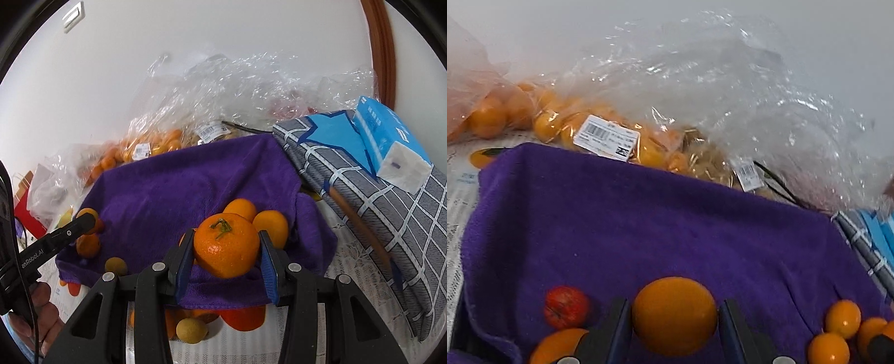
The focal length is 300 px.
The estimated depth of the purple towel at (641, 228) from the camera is 0.229 m.
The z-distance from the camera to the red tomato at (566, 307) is 0.131 m.
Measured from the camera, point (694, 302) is 0.105 m away.
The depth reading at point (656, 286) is 0.110 m.
